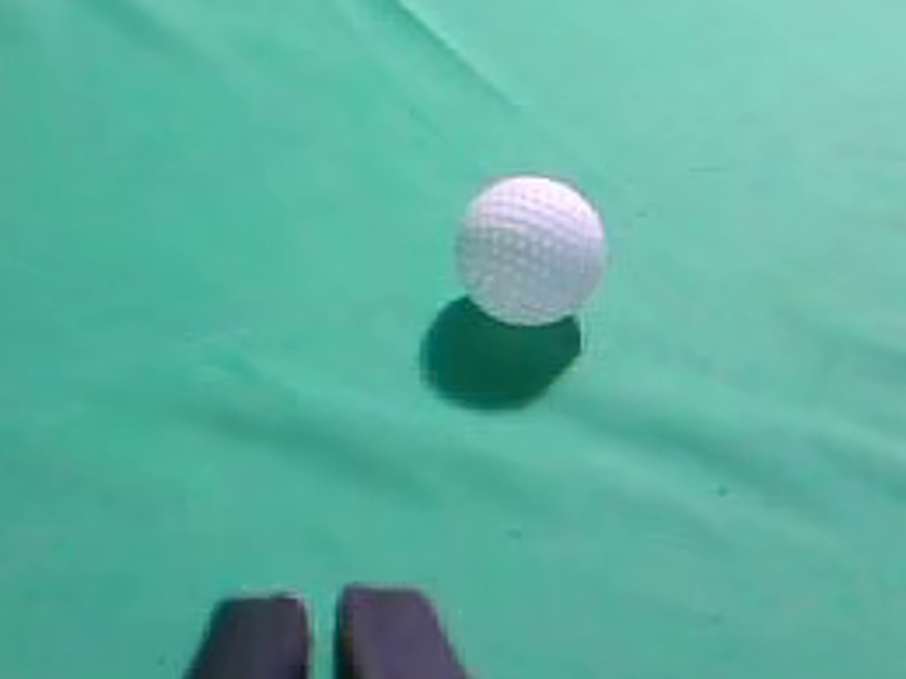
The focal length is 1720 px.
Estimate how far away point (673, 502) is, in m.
0.41
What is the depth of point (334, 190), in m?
0.53
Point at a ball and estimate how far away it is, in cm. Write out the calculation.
Position in the image: (533, 243)
Endpoints: (456, 250), (603, 250)
Size in pixels = 603 - 456 = 147 px
Physical size ~ 3.9 cm
Depth = focal length * physical size / size in pixels = 1720 * 3.9 / 147 = 45.6 cm
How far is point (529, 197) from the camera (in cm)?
45.3
